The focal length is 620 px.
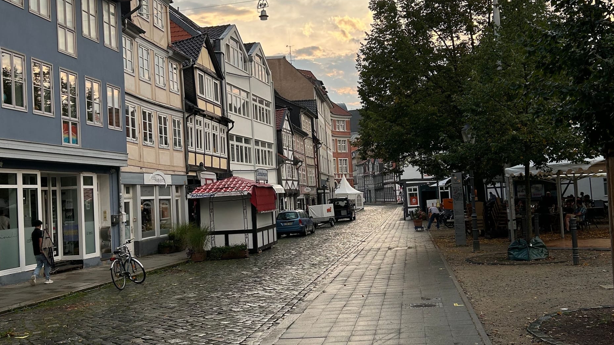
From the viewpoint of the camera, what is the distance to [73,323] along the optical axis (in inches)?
418

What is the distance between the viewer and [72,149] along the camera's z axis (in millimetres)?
18971

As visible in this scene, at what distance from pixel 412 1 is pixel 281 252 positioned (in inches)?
515

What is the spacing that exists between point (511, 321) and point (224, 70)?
32.1 metres

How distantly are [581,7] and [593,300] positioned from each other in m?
4.79

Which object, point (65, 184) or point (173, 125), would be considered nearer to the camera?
point (65, 184)

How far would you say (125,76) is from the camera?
24.7 meters

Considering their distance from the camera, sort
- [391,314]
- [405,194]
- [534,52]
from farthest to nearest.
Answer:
[405,194], [391,314], [534,52]

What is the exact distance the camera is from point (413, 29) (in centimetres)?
2822

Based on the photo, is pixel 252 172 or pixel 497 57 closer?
pixel 497 57

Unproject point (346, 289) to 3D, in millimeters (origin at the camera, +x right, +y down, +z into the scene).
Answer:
(838, 2471, 13117)

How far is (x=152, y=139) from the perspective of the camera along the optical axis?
27.3 meters

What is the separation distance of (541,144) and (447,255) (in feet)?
16.0

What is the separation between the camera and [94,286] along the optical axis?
51.9ft

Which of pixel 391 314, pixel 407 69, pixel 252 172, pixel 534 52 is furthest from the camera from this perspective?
pixel 252 172

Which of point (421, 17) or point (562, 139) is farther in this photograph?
point (421, 17)

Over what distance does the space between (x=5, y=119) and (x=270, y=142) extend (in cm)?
3386

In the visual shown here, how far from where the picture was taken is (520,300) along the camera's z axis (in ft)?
34.0

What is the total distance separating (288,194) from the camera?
188 ft

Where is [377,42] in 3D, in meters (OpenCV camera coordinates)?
(3.24, -6.02, 28.68)

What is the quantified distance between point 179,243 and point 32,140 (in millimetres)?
10697

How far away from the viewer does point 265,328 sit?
30.8 feet

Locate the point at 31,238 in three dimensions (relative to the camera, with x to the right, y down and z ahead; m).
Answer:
(-7.60, 1.84, 17.13)
